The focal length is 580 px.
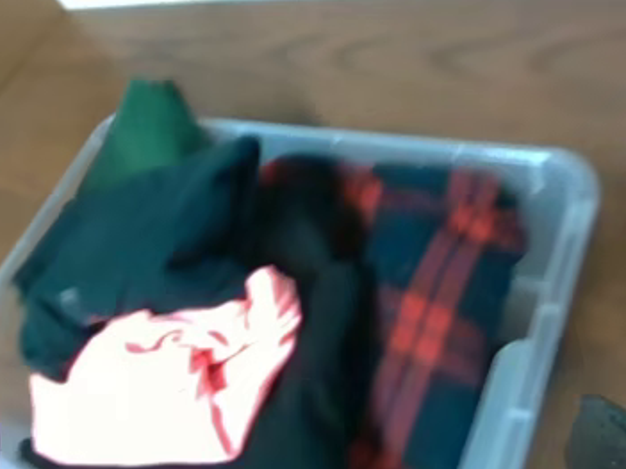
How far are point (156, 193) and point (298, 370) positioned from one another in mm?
127

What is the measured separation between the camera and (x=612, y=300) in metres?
0.389

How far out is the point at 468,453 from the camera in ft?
0.900

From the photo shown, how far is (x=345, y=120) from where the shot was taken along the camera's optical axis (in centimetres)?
57.2

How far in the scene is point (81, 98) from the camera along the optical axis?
797mm

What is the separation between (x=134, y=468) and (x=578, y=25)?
50.3cm

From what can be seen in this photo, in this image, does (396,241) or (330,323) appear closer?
(330,323)

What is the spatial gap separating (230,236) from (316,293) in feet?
0.179

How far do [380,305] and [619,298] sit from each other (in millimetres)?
177

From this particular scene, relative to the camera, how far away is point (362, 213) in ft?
1.188

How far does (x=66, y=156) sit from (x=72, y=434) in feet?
1.690

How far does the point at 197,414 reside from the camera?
0.265 m

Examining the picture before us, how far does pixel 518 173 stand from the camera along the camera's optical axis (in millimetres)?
317

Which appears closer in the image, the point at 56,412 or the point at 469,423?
the point at 469,423

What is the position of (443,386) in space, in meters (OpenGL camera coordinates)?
(0.064, -0.075, -0.292)

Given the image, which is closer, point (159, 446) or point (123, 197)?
point (159, 446)

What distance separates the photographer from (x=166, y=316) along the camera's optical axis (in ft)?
0.943

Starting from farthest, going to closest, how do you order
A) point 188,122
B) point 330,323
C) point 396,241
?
point 188,122 → point 396,241 → point 330,323

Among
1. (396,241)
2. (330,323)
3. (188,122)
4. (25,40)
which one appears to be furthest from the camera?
(25,40)

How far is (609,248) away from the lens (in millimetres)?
408

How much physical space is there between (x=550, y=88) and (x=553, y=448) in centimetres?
29.5

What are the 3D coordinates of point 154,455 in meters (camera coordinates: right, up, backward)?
(-0.077, -0.106, -0.275)

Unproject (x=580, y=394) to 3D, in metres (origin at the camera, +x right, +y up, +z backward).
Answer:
(0.165, -0.099, -0.366)
